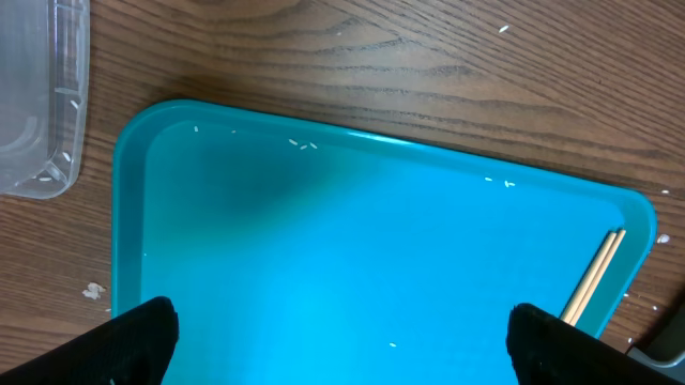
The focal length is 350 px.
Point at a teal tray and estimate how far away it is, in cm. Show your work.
Location: (346, 255)
Edges: (114, 241), (649, 248)
Apparent span = sqrt((649 - 114)^2 + (248 - 241)^2) = 535 px
Physical span: about 41.7 cm
Distance from the camera = focal length * physical span / apparent span = 350 * 41.7 / 535 = 27.3 cm
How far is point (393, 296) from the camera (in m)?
0.29
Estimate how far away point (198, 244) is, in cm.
25.8
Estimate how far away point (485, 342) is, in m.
0.32
